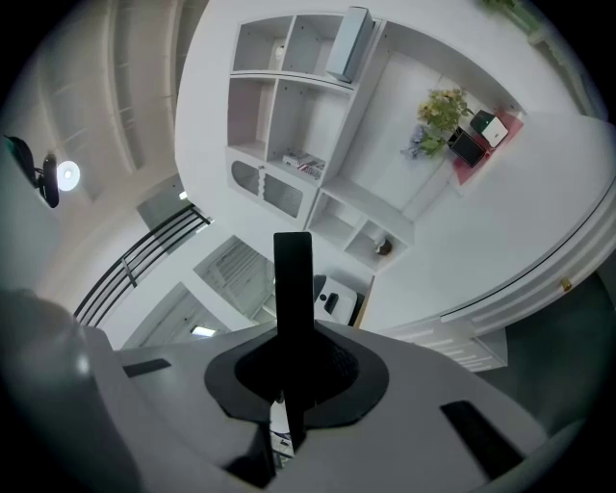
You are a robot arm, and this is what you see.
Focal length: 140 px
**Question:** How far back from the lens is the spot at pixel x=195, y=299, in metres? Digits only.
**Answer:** 2.280

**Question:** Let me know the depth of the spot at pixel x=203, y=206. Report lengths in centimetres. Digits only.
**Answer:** 202.6

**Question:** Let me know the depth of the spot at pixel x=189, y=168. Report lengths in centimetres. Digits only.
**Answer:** 157.1

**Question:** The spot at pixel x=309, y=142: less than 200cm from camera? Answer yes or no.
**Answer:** Yes.

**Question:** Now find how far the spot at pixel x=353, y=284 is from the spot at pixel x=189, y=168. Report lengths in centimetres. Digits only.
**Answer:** 260.0

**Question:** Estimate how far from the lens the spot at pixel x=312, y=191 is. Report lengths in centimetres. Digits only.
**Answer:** 65.4

